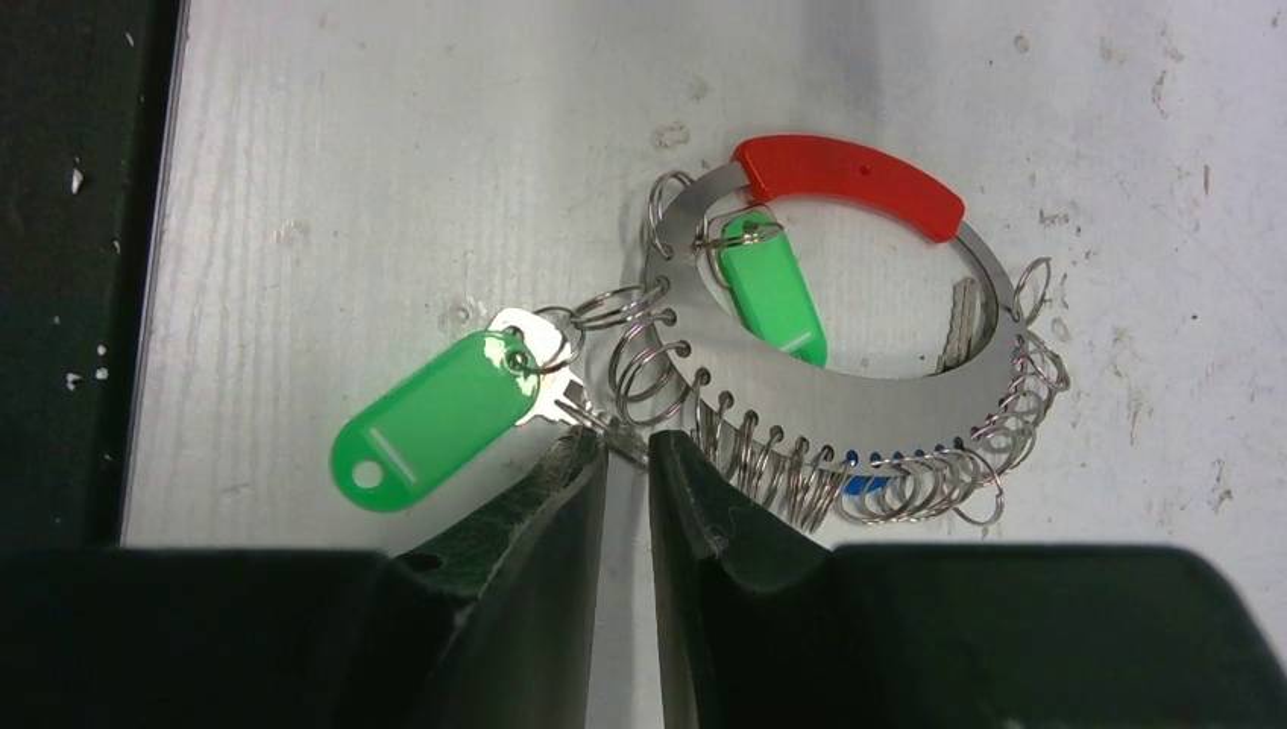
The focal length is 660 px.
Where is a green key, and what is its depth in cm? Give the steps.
Location: (409, 441)
Edge pixels: (342, 491), (530, 353)
Size in the image = sqrt((530 - 342)^2 + (491 - 353)^2) = 233 px
Real size: about 5.0 cm
Depth = focal length * real size / size in the image = 660 * 5.0 / 233 = 14.2 cm
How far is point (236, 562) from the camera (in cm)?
3.4
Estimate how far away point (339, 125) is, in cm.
14.2
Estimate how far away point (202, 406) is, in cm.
12.9
